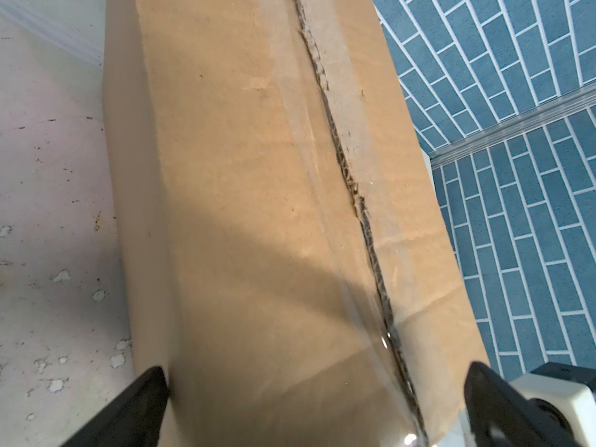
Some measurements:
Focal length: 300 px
wrist-cam fingertip alignment to the box at (303, 320): Left by 0.00 meters, up by 0.02 meters.
depth to the box at (303, 320): 0.09 meters.
